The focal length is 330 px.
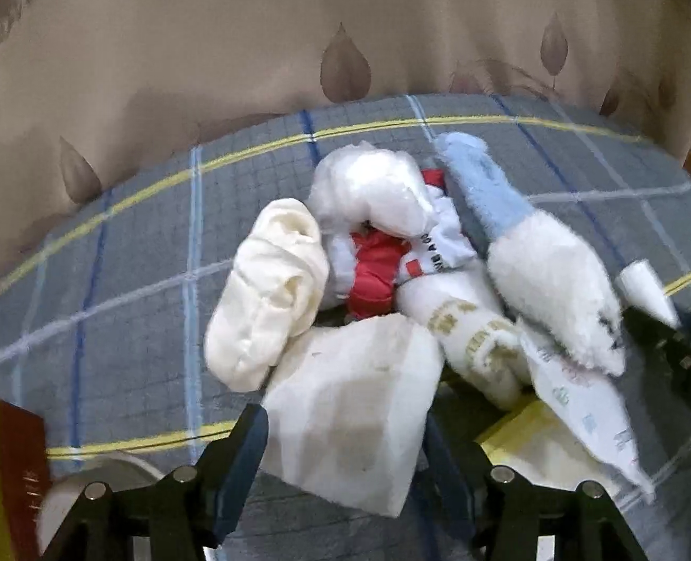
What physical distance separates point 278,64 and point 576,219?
28.4 cm

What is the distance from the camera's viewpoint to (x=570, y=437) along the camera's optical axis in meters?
0.101

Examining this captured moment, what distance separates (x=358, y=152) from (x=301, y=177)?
0.101m

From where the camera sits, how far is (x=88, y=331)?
188 mm

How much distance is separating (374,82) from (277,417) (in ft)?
0.985

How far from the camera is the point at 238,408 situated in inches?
5.99

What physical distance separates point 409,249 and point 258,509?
146mm

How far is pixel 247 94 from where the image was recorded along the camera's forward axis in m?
0.258

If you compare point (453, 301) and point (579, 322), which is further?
point (453, 301)

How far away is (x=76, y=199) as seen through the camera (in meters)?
0.258

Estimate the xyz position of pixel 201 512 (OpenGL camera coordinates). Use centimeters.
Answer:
(-3.6, -5.5, -5.8)

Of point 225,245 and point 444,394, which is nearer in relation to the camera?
point 444,394

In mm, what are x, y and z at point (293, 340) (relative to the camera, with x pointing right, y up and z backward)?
(-22, -26, -138)

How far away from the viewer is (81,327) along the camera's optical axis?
19.1cm

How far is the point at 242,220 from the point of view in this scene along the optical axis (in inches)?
8.98

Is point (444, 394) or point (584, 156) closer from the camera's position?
point (444, 394)

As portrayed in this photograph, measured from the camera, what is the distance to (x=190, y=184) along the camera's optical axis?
0.829ft
